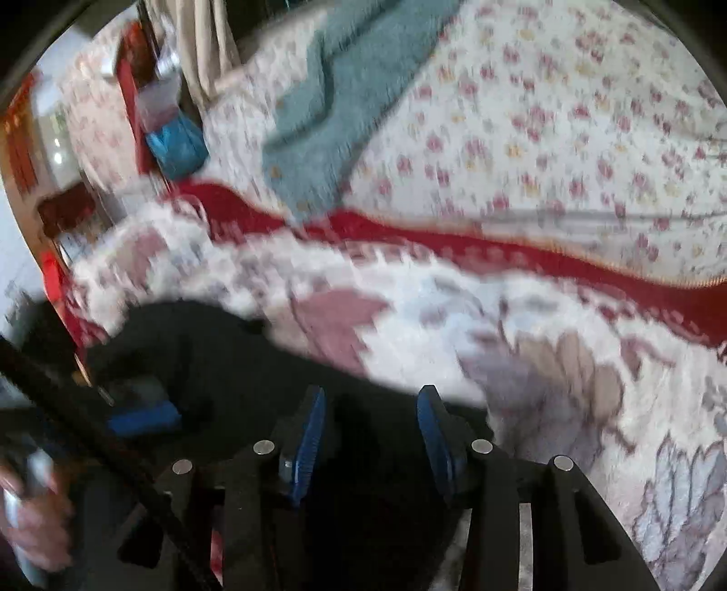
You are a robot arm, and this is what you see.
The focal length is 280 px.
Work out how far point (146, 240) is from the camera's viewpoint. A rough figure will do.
0.43 meters.
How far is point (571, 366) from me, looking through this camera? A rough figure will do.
0.15 meters.
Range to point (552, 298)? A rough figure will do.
0.21 meters.
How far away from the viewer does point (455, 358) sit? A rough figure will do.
0.18 meters.
